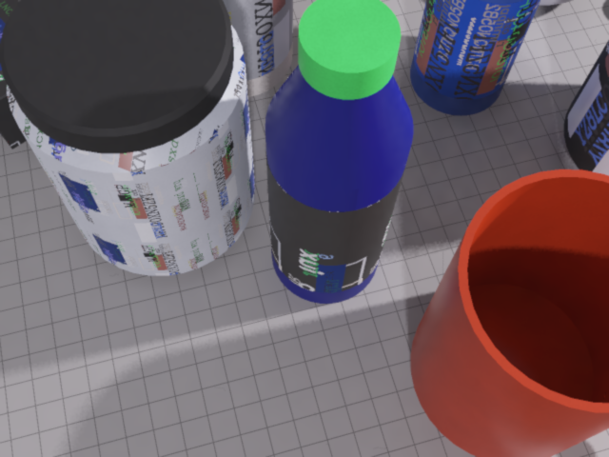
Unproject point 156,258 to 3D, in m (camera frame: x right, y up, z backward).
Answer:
(-0.066, -0.013, -0.337)

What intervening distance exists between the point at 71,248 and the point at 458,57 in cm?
20.8

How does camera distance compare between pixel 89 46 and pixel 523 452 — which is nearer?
pixel 89 46

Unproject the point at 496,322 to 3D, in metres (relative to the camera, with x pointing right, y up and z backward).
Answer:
(0.089, -0.044, -0.352)

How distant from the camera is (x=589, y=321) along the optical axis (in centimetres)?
33.8

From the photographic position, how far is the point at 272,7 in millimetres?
354

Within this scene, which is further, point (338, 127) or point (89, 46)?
point (89, 46)

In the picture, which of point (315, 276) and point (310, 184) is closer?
point (310, 184)

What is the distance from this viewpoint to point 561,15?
1.429 ft

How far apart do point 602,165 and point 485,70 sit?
7.3 centimetres

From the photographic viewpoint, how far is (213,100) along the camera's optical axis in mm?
267

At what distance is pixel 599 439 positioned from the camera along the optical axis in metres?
0.334

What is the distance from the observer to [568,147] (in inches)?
15.30

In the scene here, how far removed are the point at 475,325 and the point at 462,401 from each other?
0.055m

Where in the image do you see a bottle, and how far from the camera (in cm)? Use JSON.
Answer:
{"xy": [336, 150], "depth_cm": 24.4}

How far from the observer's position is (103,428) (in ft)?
1.088

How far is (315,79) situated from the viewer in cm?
22.4

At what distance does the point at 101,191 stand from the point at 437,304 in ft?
0.436
